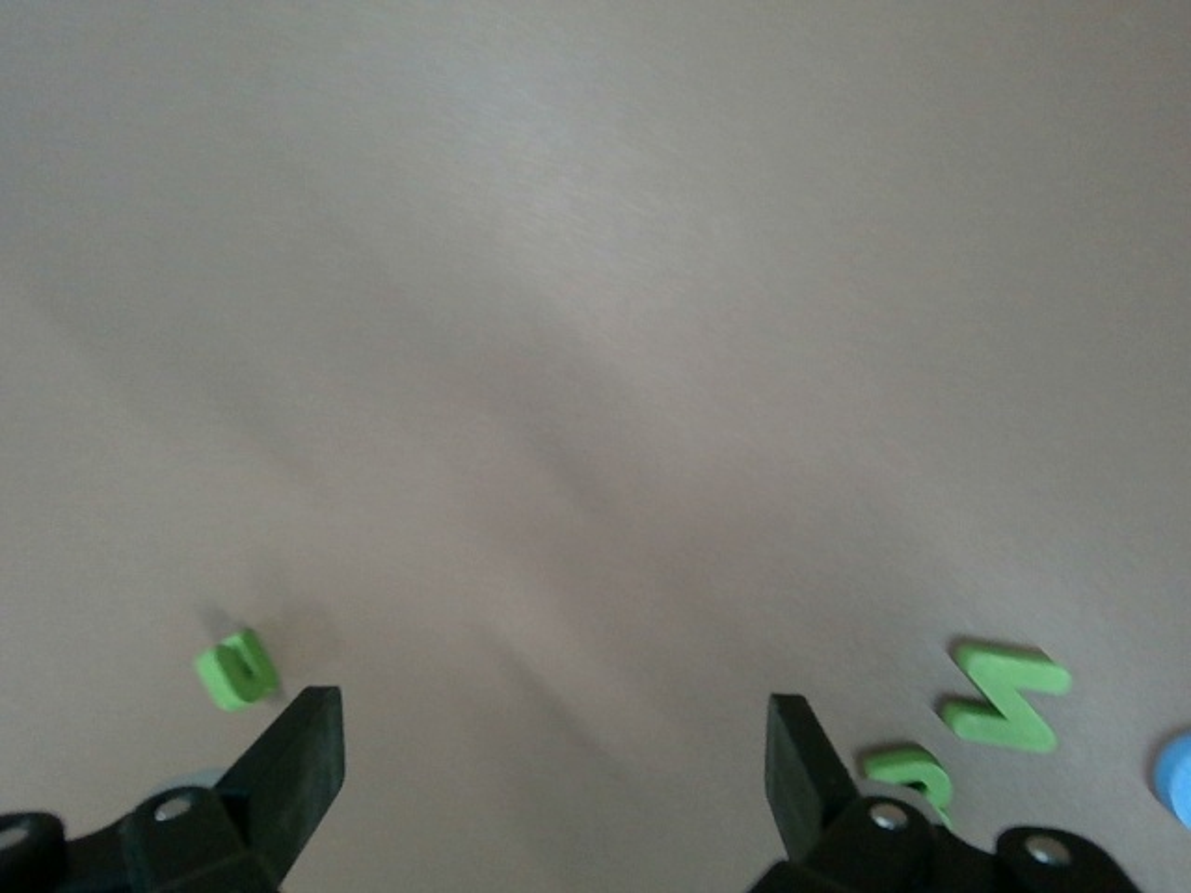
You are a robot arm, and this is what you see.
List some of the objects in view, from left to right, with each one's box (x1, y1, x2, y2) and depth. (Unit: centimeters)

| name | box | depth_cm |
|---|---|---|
| green letter | [195, 629, 279, 711] | 24.9 |
| green letter | [862, 746, 953, 826] | 23.5 |
| green letter | [942, 644, 1072, 753] | 22.8 |

